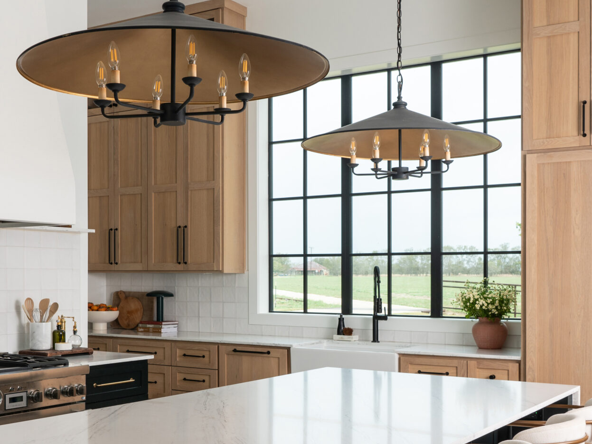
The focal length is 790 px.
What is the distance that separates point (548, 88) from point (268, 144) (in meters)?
2.39

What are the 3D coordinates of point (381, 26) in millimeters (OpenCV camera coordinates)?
(599, -1375, 5752)

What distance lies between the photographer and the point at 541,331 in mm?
4489

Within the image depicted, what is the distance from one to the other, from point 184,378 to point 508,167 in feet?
8.95

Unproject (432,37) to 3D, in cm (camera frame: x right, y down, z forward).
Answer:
(92, -125, 554)

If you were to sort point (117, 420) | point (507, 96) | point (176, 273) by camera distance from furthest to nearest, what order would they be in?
1. point (176, 273)
2. point (507, 96)
3. point (117, 420)

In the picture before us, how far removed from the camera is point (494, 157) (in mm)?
5444

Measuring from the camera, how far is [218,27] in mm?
1942

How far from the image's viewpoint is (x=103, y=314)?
6156mm

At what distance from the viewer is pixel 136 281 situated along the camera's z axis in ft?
22.4

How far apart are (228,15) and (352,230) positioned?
1.88 m

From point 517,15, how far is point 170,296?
3.43 m

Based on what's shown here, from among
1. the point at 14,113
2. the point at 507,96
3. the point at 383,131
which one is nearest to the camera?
the point at 383,131

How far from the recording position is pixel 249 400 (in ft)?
9.34

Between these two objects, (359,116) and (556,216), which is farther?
(359,116)

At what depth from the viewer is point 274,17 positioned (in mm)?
6202

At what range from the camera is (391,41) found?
5.72 metres

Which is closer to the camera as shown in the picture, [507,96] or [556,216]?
[556,216]

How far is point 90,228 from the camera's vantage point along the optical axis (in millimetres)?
6024

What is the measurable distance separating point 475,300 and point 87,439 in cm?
347

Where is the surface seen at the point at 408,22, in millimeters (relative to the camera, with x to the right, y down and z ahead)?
(771, -1375, 5643)

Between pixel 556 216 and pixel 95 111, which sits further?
pixel 95 111

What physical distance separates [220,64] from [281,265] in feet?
13.3
